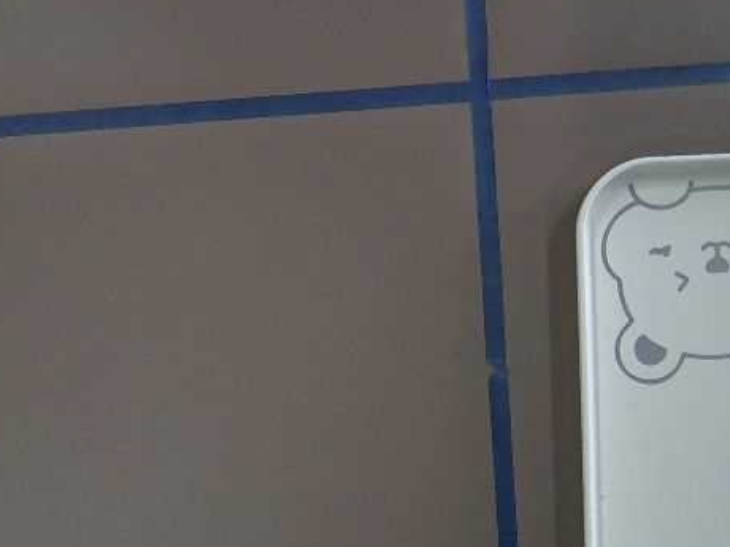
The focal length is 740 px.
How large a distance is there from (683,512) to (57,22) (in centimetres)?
38.9

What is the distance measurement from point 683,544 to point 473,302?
0.16 m

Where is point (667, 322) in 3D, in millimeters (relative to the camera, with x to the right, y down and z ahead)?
(149, 24, 363)

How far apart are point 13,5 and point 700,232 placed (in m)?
0.35

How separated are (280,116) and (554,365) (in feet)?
0.59

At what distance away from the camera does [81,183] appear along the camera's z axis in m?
0.36

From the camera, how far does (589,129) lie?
1.180ft

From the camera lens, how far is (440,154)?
0.36 meters

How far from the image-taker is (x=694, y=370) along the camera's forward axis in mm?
365

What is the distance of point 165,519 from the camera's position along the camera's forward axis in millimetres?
367

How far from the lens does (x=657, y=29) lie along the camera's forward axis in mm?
357

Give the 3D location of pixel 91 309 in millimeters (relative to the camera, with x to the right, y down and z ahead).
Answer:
(-134, 18, 361)

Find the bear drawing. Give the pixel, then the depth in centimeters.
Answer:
(716, 290), 36.3 centimeters

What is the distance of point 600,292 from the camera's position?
36.2cm

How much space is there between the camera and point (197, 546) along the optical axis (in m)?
0.37
